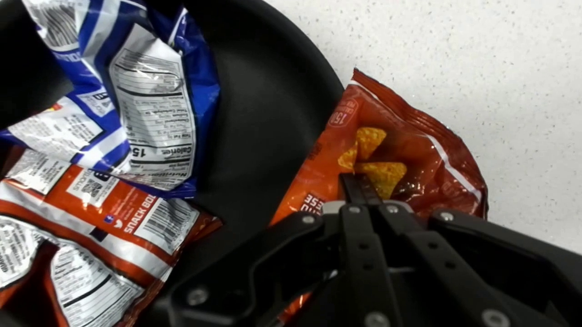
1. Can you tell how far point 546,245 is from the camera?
10 centimetres
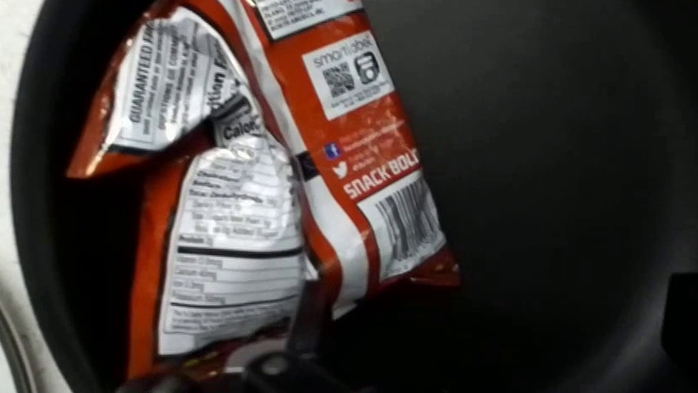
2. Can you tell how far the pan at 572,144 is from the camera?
26 centimetres
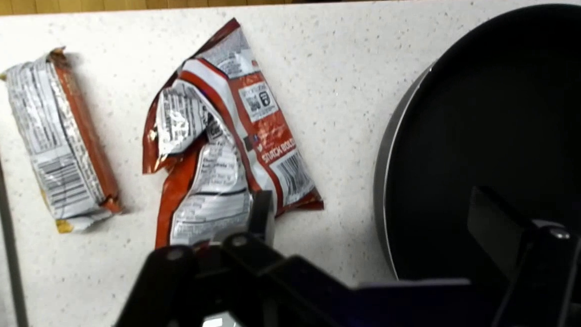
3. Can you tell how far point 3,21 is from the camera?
26 centimetres
